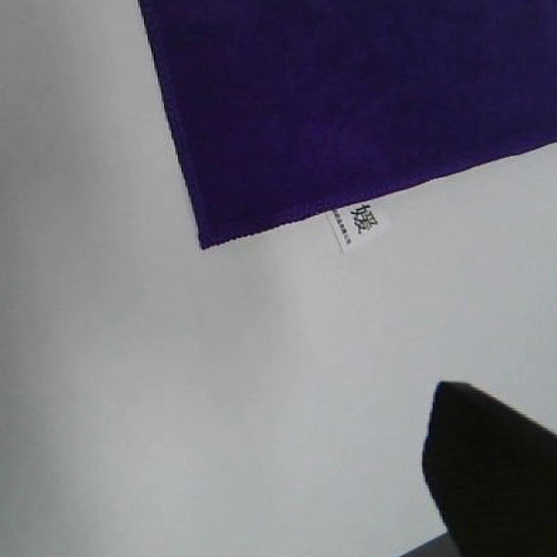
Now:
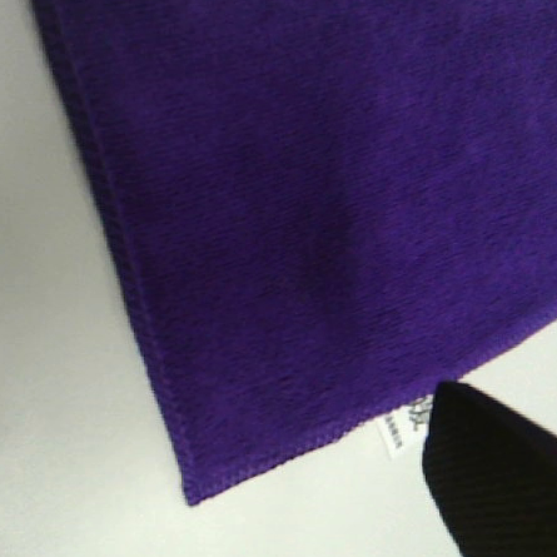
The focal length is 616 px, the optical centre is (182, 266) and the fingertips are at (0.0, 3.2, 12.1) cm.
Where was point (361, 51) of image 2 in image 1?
out of view
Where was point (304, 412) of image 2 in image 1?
[278, 196]
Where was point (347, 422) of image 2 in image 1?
[307, 208]
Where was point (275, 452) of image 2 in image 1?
[260, 221]
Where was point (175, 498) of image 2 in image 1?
[194, 242]
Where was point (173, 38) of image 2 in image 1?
out of view
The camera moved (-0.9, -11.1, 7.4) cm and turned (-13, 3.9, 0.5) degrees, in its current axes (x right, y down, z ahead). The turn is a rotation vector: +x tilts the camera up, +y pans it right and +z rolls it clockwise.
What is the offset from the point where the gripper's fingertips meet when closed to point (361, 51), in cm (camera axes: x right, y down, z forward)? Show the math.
Same point in image 1: out of view, so can't triangulate
Depth by eye ≈ 13.3 cm
Right of the camera = (x - centre x) × depth / focal length = (361 - 182) × 13.3 / 616 = 3.9 cm
Down from the camera = (y - centre y) × depth / focal length = (51 - 266) × 13.3 / 616 = -4.6 cm
Offset = (right, down, depth) - fingertips = (3.9, -4.6, 13.3) - (0.0, 3.2, 12.1) = (3.9, -7.8, 1.2) cm
Would the fingertips close on that exact spot? no
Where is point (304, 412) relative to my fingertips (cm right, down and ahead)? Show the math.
Same point in image 1: (278, 196)
Lens distortion: small
Without the rotation = (278, 196) rotated by (13, -3.9, -0.5) degrees = (238, 49)
Disparity in y = 49 - 412 = -363 px
Pixels from centre = 49 - 266 = -217 px
Depth = (focal length × move down - pixels from centre × move ahead) / disparity = (616 × (-11.1) - (-217) × 7.4) / (-363) = (-6837.6 - (-1605.8)) / (-363) = -5231.8 / (-363) = 14.4 cm
Right of the camera = (x - centre x) × depth / focal length = (304 - 182) × 14.4 / 616 = 2.9 cm
Down from the camera = (y - centre y) × depth / focal length = (412 - 266) × 14.4 / 616 = 3.4 cm
Offset = (right, down, depth) - fingertips = (2.9, 3.4, 14.4) - (0.0, 3.2, 12.1) = (2.9, 0.2, 2.3) cm
Would the fingertips close on that exact spot? no
